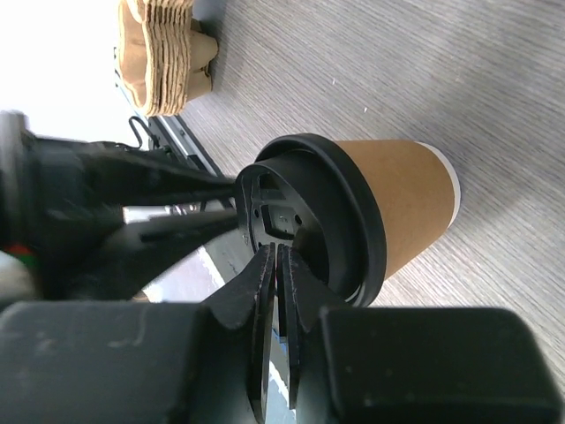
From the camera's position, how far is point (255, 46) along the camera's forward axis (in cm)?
30.5

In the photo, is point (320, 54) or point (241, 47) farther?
point (241, 47)

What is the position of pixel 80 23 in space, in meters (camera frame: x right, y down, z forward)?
(-0.354, -0.328, 0.597)

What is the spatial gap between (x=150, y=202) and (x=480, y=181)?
6.44 inches

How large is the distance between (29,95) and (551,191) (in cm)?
78.3

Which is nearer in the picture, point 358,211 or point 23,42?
point 358,211

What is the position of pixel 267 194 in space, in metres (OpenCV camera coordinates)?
(-0.007, -0.007, 0.151)

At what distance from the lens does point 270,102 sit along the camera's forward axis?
12.06 inches

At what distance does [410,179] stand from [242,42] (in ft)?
0.78

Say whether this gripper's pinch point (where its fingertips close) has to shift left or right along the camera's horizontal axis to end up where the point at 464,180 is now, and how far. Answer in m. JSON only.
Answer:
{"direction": "right", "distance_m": 0.101}

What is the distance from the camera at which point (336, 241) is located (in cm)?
12.2

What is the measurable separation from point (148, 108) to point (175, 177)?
8.50 inches

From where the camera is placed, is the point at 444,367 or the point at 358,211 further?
the point at 358,211

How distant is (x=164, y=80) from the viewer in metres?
0.32

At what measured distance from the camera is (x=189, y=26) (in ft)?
1.04

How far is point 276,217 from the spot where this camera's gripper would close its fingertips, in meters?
0.02

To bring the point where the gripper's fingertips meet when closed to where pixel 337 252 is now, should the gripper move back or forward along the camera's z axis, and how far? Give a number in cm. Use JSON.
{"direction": "back", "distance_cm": 2.7}

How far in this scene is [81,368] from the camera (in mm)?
31

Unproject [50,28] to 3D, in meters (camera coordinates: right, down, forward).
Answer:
(-0.393, -0.309, 0.578)

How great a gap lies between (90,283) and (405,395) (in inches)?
4.62

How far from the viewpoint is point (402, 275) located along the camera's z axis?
236 mm

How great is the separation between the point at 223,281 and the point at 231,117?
8.96 inches

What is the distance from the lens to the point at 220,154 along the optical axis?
0.41m

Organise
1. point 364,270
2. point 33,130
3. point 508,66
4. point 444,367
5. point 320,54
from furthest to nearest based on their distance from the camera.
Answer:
point 33,130 > point 320,54 > point 508,66 > point 364,270 > point 444,367

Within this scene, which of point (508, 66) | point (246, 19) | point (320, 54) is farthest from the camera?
point (246, 19)

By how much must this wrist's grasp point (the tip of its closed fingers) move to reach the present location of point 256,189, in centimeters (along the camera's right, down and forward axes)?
(-1.0, -2.8, 0.8)

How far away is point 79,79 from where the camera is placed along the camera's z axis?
2.159 feet
